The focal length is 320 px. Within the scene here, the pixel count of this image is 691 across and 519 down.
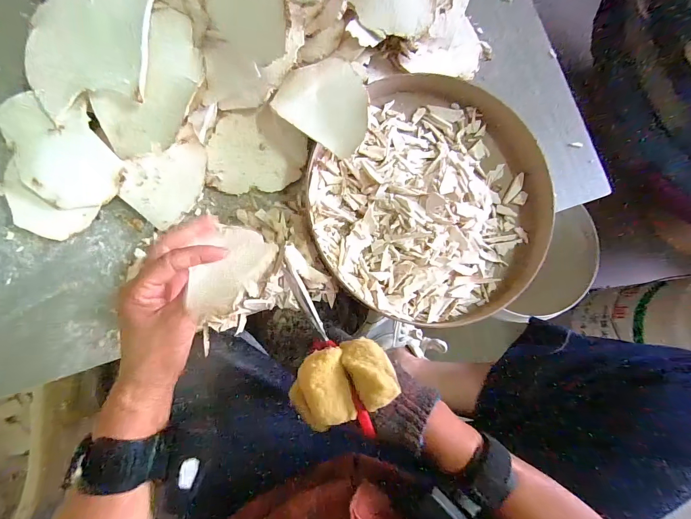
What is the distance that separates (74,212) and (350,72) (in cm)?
35.6

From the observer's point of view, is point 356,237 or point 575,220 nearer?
point 356,237

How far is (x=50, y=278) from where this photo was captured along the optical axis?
1.209 feet

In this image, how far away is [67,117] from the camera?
0.36 metres

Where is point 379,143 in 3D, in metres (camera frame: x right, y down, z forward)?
(0.043, -0.146, 0.408)

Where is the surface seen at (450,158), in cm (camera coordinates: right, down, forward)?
(13.4, -12.8, 41.1)

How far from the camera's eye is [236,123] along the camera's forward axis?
0.40 m

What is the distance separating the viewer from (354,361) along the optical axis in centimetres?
27.1

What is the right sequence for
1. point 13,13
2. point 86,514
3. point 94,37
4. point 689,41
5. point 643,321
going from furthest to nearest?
point 643,321 > point 689,41 > point 13,13 > point 94,37 > point 86,514

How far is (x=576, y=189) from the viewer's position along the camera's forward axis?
46.7 centimetres

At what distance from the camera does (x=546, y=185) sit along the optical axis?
412 millimetres

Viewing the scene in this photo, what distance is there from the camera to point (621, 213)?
2.720 feet

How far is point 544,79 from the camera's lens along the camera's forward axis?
467 millimetres

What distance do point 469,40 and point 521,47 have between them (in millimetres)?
108

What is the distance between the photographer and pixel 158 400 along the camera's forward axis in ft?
0.85

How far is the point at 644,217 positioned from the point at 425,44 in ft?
2.39

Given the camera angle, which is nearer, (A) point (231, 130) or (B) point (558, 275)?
(A) point (231, 130)

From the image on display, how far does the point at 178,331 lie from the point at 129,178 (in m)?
0.23

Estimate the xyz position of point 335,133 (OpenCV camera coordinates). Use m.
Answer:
(-0.012, -0.142, 0.365)

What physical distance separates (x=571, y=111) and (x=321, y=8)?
0.37 metres

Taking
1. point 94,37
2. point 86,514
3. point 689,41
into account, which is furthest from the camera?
point 689,41

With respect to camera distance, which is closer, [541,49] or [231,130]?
[231,130]

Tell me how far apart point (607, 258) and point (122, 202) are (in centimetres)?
109.2
